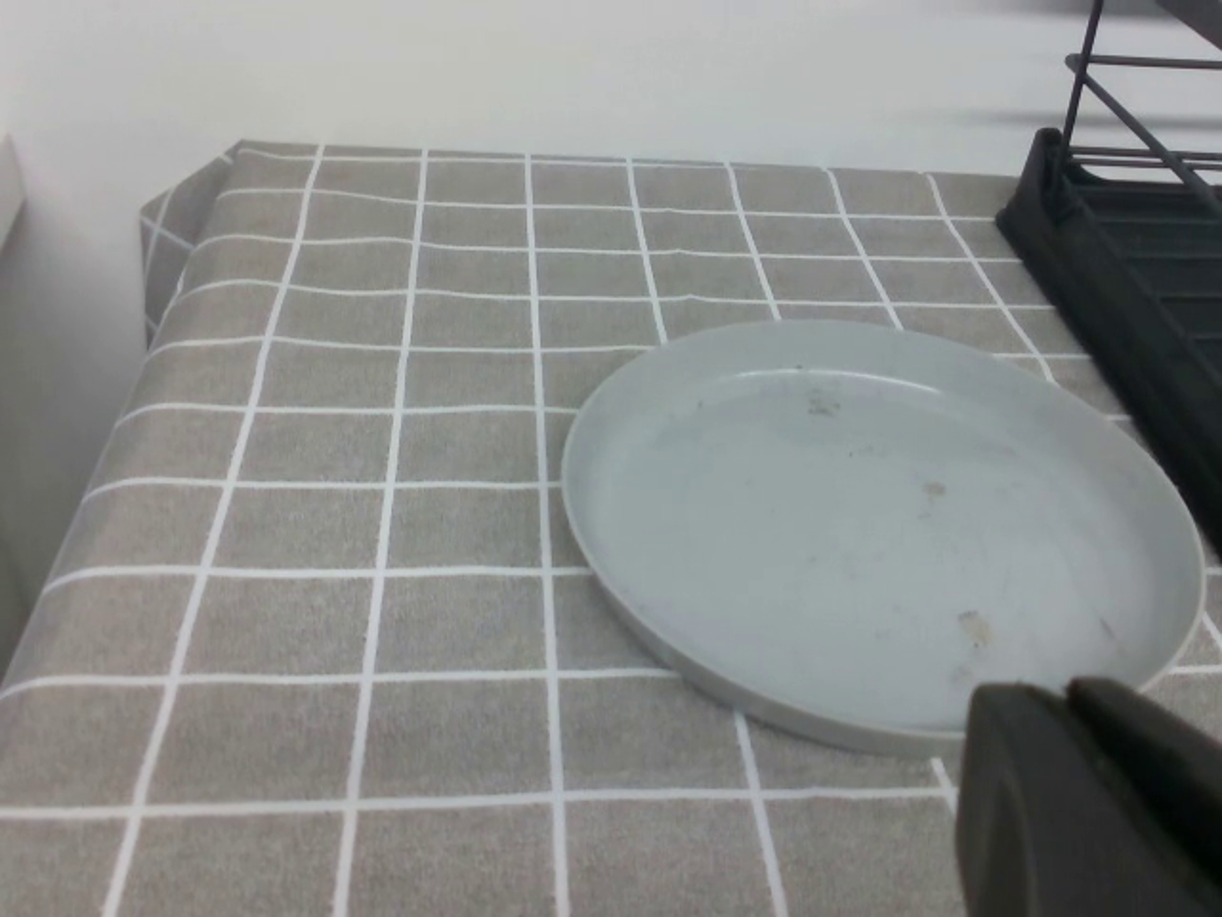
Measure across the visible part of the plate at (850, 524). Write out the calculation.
True size ≈ 19.1 cm
Edges: (562, 469), (1199, 611)
Apparent size = sqrt((1199 - 562)^2 + (611 - 469)^2) = 653 px
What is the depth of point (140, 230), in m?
0.583
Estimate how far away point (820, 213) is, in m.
0.543
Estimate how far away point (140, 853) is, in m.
0.271
